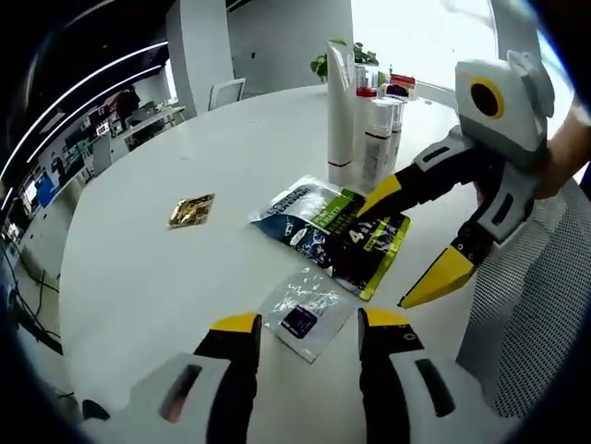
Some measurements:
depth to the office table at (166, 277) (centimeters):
18
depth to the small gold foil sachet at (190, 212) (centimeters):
25
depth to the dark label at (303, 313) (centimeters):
15
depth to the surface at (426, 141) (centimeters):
40
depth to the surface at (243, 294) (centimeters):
16
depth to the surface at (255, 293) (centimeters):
16
